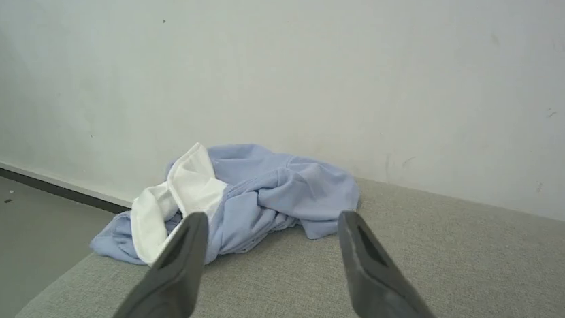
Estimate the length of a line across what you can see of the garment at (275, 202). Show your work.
True size ≈ 26.8 cm
Edge pixels: (133, 204), (358, 201)
Size in pixels = √((358 − 133)² + (204 − 201)²) = 225 px
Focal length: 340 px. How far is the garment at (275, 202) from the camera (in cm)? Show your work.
Depth = focal length × true size ÷ size in pixels = 340 × 26.8 ÷ 225 = 40.5 cm
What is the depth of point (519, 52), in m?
0.52
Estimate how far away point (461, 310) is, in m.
0.29
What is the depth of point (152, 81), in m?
0.81
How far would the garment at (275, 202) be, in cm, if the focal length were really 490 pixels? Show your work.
Depth = focal length × true size ÷ size in pixels = 490 × 26.8 ÷ 225 = 58.4 cm
